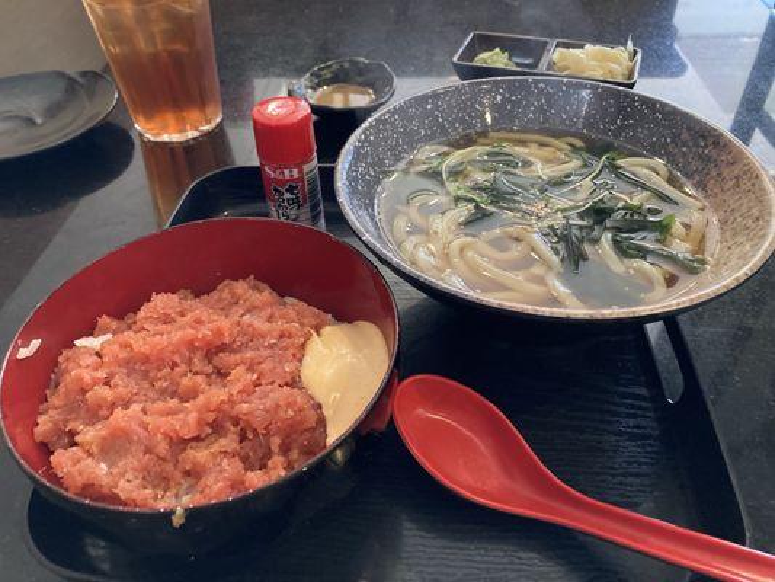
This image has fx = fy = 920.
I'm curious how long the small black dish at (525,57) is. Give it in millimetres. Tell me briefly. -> Looks like 141 mm.
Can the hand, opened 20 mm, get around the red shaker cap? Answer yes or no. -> no
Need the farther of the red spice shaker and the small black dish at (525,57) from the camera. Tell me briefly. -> Looks like the small black dish.
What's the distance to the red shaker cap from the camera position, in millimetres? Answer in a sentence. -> It's 471 mm away.
